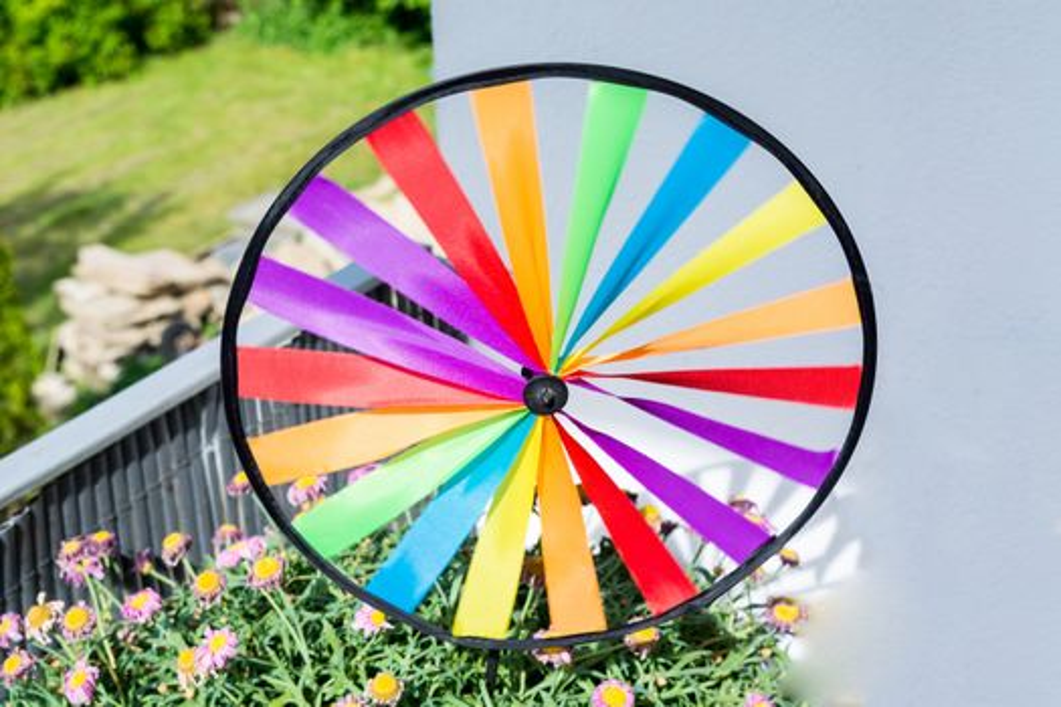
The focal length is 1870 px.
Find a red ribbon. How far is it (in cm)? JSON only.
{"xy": [766, 382], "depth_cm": 108.2}
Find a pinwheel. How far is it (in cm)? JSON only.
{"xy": [556, 350], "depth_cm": 107.5}
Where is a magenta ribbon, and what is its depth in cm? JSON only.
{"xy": [376, 330], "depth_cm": 107.4}
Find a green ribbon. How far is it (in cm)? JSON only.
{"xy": [595, 186], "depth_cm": 105.5}
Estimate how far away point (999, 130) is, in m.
1.187
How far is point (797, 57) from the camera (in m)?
1.247
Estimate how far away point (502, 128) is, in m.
1.030
